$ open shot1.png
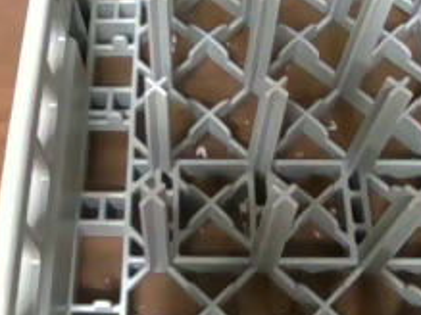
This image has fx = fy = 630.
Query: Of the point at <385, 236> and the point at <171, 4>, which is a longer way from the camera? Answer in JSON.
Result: {"estimate": "point at <171, 4>"}
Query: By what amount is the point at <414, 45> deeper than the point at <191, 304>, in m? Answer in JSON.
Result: {"estimate_m": 0.071}
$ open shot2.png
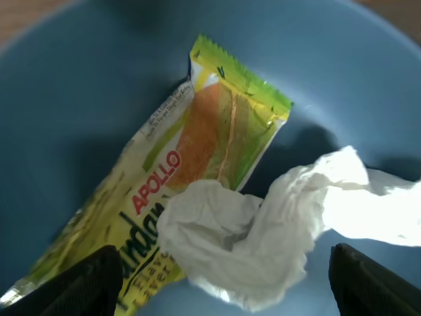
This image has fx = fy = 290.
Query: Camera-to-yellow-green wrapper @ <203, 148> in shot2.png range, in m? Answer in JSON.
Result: {"estimate_m": 0.127}
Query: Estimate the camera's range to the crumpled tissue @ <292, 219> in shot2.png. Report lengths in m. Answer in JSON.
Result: {"estimate_m": 0.115}
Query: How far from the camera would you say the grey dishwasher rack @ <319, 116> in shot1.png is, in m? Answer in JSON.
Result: {"estimate_m": 0.357}
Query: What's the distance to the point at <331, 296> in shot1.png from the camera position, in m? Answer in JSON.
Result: {"estimate_m": 0.309}
